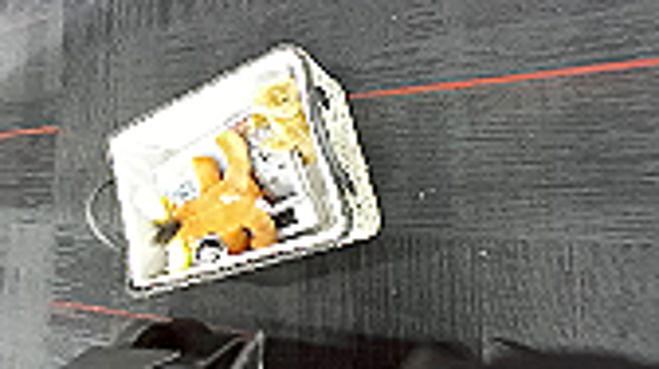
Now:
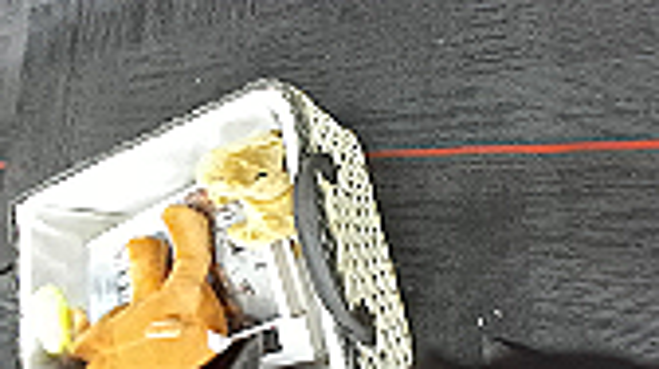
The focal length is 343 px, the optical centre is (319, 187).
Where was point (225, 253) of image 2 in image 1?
[258, 161]
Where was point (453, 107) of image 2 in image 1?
[402, 62]
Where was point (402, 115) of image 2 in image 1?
[370, 69]
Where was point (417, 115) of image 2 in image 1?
[380, 68]
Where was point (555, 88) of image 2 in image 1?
[464, 46]
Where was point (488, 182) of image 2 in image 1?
[424, 109]
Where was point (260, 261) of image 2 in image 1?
[282, 163]
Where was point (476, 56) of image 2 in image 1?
[417, 27]
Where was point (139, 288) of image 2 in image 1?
[205, 184]
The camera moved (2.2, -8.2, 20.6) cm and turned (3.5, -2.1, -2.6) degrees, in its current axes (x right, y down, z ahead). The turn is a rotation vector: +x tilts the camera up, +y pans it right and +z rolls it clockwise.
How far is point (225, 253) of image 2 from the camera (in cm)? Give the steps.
Same point in image 1: (258, 161)
Lens distortion: small
Corrected for the turn = (258, 161) rotated by (-3.5, 2.1, 2.6) degrees = (272, 180)
Disparity in y = 180 - 253 = -73 px
Pixels from centre = 180 - 187 = -7 px
Depth = (focal length · move down - pixels from centre · move ahead) / disparity = (343 · (-8.2) - (-7) · 20.6) / (-73) = (-2812.6 - (-144.2)) / (-73) = -2668.4 / (-73) = 36.6 cm
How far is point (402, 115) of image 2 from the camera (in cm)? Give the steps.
Same point in image 1: (370, 69)
Lens distortion: small
Corrected for the turn = (370, 69) rotated by (-3.5, 2.1, 2.6) degrees = (387, 94)
Disparity in y = 94 - 115 = -21 px
Pixels from centre = 94 - 187 = -93 px
Depth = (focal length · move down - pixels from centre · move ahead) / disparity = (343 · (-8.2) - (-93) · 20.6) / (-21) = (-2812.6 - (-1915.8)) / (-21) = -896.8 / (-21) = 42.7 cm
